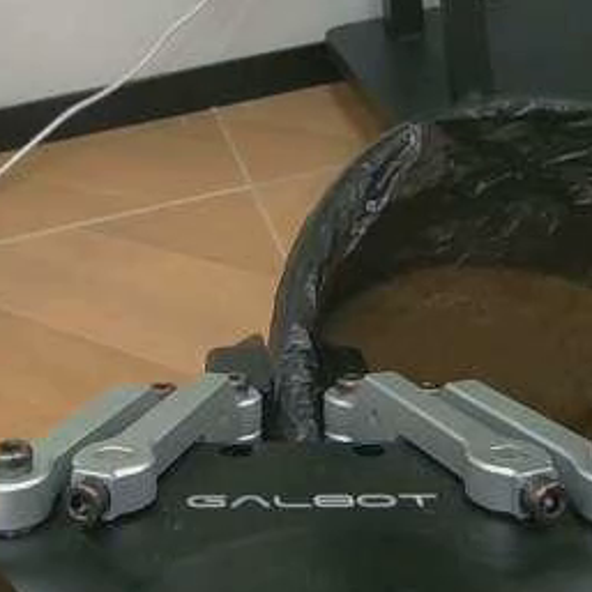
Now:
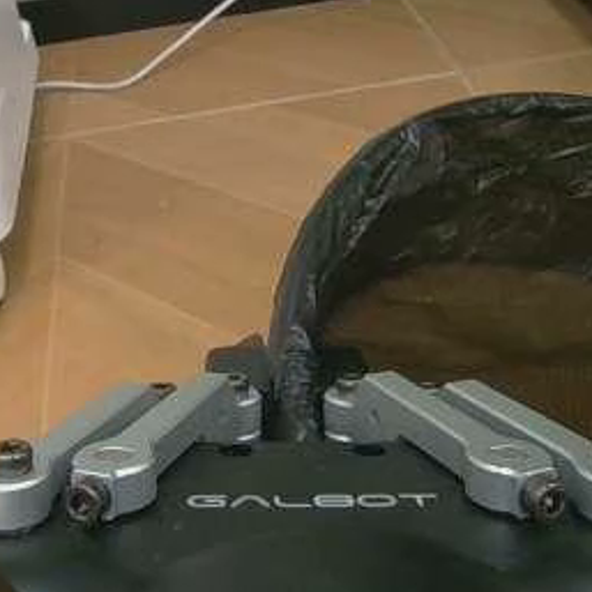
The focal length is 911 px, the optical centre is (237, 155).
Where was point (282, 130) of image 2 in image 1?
[83, 250]
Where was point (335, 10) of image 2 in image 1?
[152, 130]
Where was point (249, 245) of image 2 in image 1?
[34, 364]
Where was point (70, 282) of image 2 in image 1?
out of view
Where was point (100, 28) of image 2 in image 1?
out of view
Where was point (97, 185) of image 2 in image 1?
out of view
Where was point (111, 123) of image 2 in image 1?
out of view
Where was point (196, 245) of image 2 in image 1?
out of view
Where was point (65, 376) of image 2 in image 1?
out of view
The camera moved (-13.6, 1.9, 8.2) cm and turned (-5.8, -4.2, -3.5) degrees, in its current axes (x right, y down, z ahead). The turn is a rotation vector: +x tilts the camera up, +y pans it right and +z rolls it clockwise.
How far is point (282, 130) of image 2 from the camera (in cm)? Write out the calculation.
Same point in image 1: (83, 250)
Lens distortion: small
With the camera's turn undone = (83, 250) rotated by (5.8, 4.2, 3.5) degrees = (149, 150)
Shift in x = 149 − 282 = -133 px
Pixels from centre = 149 − 237 = -88 px
Depth = (focal length × move right − pixels from centre × move ahead) ÷ shift = (911 × (-13.6) − (-88) × 8.2) ÷ (-133) = (-12389.6 − (-721.6)) ÷ (-133) = -11668 ÷ (-133) = 87.7 cm
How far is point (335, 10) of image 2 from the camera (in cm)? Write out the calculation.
Same point in image 1: (152, 130)
Lens distortion: small
With the camera's turn undone = (152, 130) rotated by (5.8, 4.2, 3.5) degrees = (223, 34)
Shift in x = 223 − 335 = -112 px
Pixels from centre = 223 − 237 = -14 px
Depth = (focal length × move right − pixels from centre × move ahead) ÷ shift = (911 × (-13.6) − (-14) × 8.2) ÷ (-112) = (-12389.6 − (-114.8)) ÷ (-112) = -12274.8 ÷ (-112) = 109.6 cm
